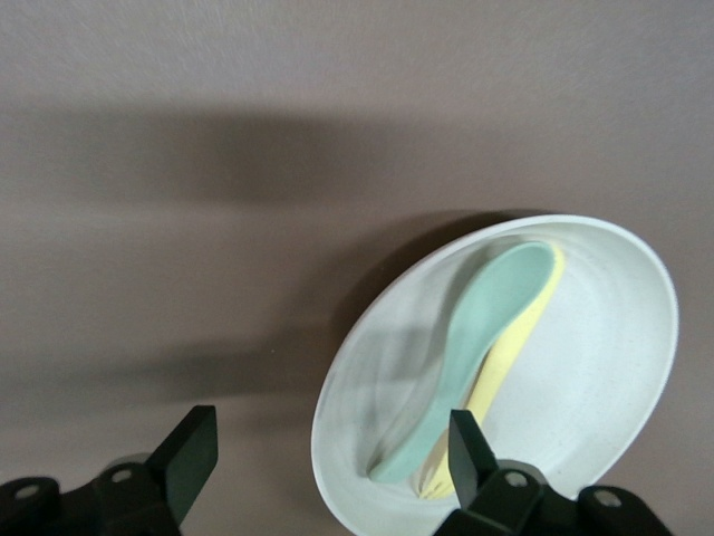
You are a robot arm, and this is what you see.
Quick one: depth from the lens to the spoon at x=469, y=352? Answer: The spoon at x=469, y=352 is at a depth of 204 mm.
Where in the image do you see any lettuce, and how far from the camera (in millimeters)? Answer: I don't see any lettuce in this image.
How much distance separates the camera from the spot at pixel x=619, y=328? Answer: Looking through the camera, the spot at pixel x=619, y=328 is about 241 mm away.
